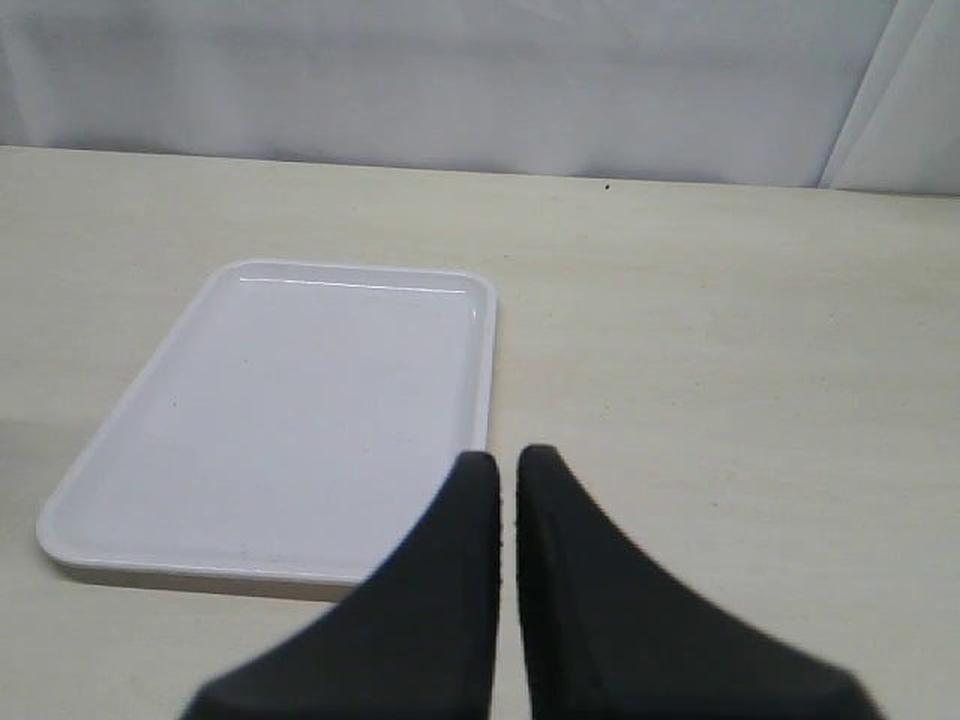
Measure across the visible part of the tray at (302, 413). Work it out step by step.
True size ≈ 19.2 cm
Edges: (113, 411), (485, 433)
Size in the image = sqrt((485 - 113)^2 + (433 - 411)^2) = 373 px
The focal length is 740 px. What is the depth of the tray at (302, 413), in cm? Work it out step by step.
Distance from the camera = focal length * true size / size in the image = 740 * 19.2 / 373 = 38.1 cm
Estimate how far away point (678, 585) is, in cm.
7.5
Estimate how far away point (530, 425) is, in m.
0.398
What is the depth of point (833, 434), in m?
0.400
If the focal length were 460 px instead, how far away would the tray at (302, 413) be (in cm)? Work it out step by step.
Distance from the camera = focal length * true size / size in the image = 460 * 19.2 / 373 = 23.7 cm
